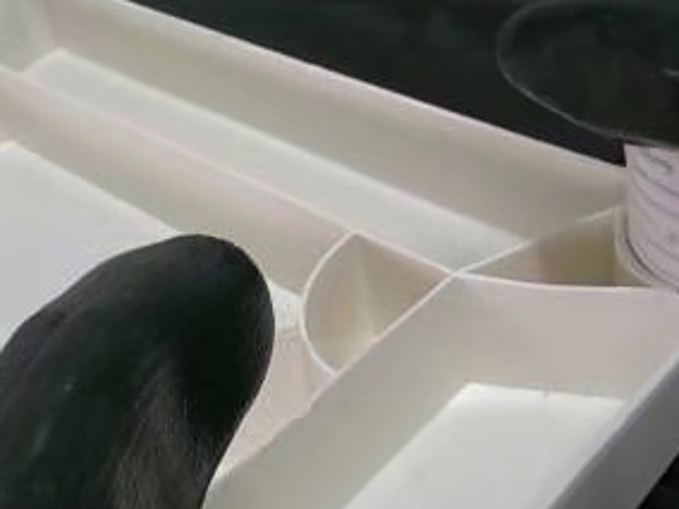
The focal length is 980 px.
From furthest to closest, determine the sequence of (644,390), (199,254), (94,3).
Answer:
(94,3)
(644,390)
(199,254)

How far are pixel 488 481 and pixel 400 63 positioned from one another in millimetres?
189

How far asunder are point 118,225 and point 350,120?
7.3 centimetres

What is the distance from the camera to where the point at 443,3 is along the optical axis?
0.368 metres

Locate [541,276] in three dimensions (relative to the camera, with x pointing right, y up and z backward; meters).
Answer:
(0.046, -0.005, -0.217)

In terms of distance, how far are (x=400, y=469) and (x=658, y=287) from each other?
64 mm

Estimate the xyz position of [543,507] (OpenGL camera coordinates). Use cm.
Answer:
(3.5, -4.3, -16.3)

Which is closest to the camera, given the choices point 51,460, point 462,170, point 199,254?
point 51,460

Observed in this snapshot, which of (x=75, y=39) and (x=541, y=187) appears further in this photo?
(x=75, y=39)

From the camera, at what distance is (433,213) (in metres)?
0.251

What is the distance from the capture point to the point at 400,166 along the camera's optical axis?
0.843 feet

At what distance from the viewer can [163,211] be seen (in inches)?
11.01

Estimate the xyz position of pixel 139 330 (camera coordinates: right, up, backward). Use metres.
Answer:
(-0.015, -0.006, -0.078)

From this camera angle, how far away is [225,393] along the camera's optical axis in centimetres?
9.0

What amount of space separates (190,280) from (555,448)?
120 millimetres

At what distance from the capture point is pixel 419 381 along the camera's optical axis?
0.660ft

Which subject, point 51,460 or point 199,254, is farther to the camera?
point 199,254

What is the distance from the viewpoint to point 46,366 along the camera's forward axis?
72 millimetres

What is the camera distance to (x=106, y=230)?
0.931 feet

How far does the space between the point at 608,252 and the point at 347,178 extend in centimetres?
8.2

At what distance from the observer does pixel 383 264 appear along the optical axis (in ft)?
0.723

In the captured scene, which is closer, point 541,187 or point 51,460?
point 51,460

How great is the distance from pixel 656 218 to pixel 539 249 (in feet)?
0.107
